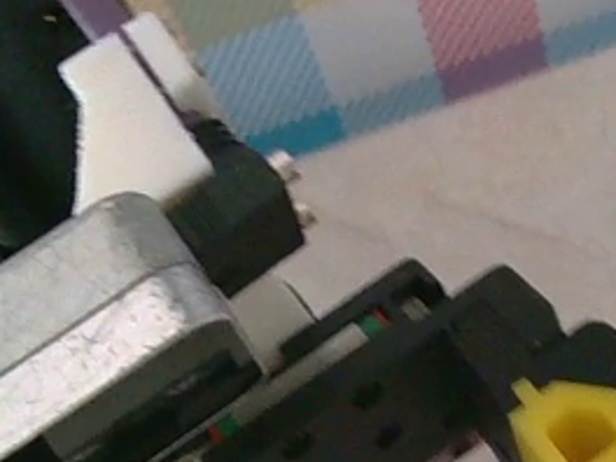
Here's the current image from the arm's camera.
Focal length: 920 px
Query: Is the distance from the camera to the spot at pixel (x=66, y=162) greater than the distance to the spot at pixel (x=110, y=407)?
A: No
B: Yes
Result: B
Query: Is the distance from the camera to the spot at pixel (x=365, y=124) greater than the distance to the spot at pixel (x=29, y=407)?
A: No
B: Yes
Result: B
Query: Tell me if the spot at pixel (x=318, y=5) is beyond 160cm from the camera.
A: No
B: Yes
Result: A
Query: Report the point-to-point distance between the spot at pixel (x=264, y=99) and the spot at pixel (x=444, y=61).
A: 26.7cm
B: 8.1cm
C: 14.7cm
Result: C
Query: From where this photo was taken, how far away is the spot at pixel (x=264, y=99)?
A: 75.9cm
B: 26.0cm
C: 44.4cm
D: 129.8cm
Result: A
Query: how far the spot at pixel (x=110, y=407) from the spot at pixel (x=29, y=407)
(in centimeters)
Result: 1.1cm
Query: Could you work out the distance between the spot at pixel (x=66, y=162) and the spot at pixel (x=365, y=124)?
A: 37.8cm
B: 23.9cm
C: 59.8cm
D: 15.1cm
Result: C
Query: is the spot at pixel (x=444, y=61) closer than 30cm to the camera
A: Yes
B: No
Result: B
